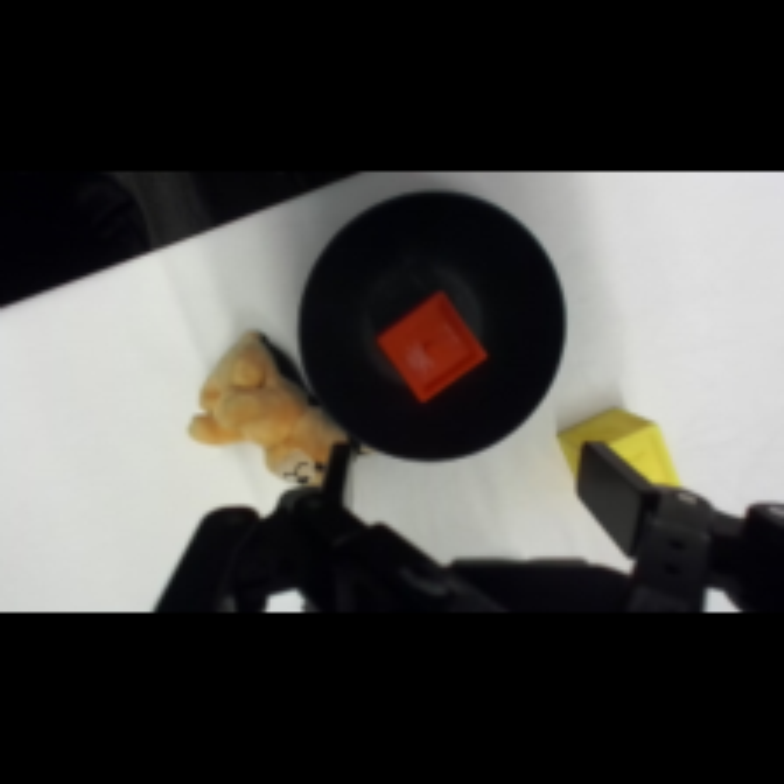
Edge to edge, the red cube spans 6.1 centimetres.
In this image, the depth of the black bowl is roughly 31.8 centimetres.
